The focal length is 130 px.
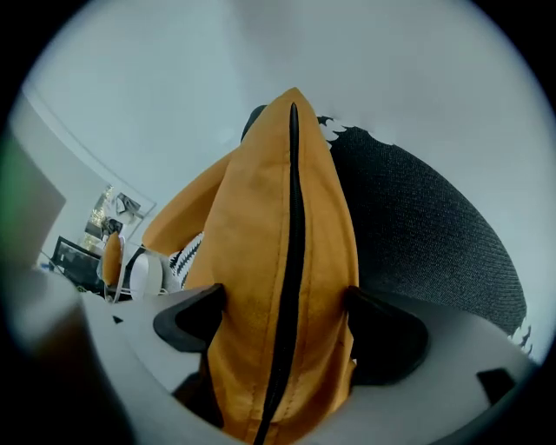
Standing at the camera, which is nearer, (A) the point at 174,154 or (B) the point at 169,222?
(B) the point at 169,222

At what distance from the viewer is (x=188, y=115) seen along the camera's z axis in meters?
0.704

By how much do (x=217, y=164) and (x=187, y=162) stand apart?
2.718 feet

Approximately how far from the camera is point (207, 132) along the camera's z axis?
873 millimetres

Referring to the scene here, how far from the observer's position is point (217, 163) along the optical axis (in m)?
0.459

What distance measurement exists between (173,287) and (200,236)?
2.760ft

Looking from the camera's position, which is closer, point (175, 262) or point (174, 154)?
point (175, 262)

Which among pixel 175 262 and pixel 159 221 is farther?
pixel 175 262

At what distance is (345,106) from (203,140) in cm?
116.8

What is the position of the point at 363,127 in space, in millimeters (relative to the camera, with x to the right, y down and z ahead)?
(135, -152, 161)

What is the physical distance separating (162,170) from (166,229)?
0.869m

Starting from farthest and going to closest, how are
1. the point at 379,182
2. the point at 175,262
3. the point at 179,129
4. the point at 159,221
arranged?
the point at 179,129, the point at 175,262, the point at 159,221, the point at 379,182

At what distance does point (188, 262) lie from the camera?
18.87 inches

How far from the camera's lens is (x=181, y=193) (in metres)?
0.445

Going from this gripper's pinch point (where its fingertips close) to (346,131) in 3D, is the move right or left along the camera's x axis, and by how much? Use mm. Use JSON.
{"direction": "right", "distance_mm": 120}

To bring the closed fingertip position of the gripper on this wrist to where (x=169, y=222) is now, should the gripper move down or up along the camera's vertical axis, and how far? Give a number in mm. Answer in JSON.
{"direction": "up", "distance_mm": 50}

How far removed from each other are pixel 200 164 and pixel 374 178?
1331mm

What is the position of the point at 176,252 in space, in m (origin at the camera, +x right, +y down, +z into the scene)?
(-0.478, 0.141, 0.513)

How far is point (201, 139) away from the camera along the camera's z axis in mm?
893

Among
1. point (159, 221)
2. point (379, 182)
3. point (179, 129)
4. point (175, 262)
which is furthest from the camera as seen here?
point (179, 129)

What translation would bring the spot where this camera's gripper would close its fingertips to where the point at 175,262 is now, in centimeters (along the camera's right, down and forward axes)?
(-46.7, 13.0, 39.1)

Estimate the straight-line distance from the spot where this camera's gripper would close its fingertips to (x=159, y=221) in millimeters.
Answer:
580

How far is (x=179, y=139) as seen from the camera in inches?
31.25

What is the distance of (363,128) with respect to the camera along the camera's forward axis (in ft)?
0.533

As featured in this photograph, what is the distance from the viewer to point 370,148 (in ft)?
0.526

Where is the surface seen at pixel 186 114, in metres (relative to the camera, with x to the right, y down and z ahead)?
(-0.694, -0.806, 0.688)

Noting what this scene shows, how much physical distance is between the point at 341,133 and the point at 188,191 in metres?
0.521
